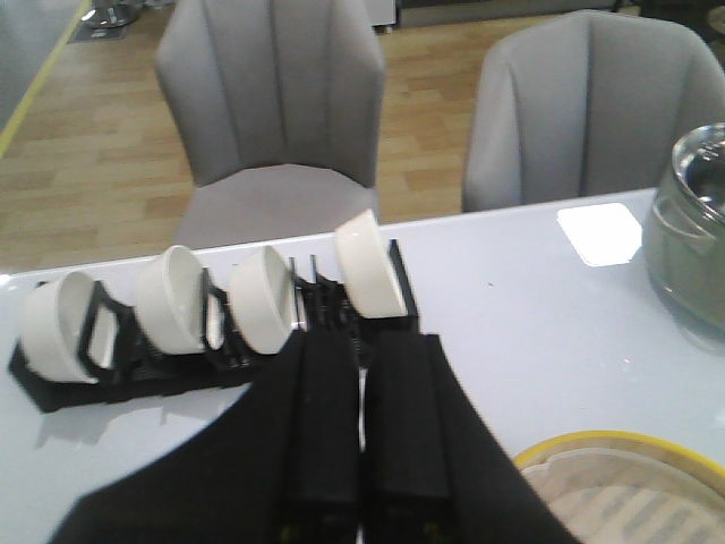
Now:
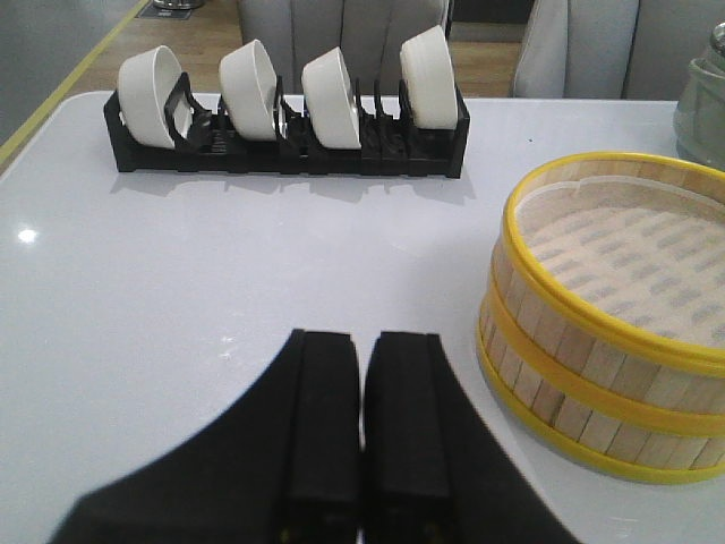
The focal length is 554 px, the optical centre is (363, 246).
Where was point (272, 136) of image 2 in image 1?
[199, 350]
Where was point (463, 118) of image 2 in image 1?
[411, 309]
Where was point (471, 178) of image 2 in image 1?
hidden
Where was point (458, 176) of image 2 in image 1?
hidden
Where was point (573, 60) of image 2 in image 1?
[525, 142]
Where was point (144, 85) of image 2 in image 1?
[48, 335]
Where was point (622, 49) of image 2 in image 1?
[575, 121]
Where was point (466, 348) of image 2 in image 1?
out of view
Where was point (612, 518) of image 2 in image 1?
out of view
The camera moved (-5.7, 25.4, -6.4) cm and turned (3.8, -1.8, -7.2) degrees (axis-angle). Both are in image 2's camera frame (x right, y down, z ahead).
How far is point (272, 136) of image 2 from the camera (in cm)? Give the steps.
In image 1: (199, 350)
Lens distortion: small
Without the rotation = (199, 350) rotated by (-3.8, 1.8, 7.2) degrees = (202, 367)
Shift in y = 367 - 136 = 231 px
Pixels from centre = 367 - 246 = 121 px
Depth = (focal length * move down - pixels from centre * move ahead) / shift = (554 * 25.4 - 121 * (-6.4)) / 231 = (14071.6 - (-774.4)) / 231 = 14846 / 231 = 64.3 cm
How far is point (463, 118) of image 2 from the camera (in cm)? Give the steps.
In image 1: (411, 309)
Lens distortion: small
Without the rotation = (411, 309) rotated by (-3.8, 1.8, 7.2) degrees = (418, 353)
Shift in y = 353 - 118 = 235 px
Pixels from centre = 353 - 246 = 107 px
Depth = (focal length * move down - pixels from centre * move ahead) / shift = (554 * 25.4 - 107 * (-6.4)) / 235 = (14071.6 - (-684.8)) / 235 = 14756.4 / 235 = 62.8 cm
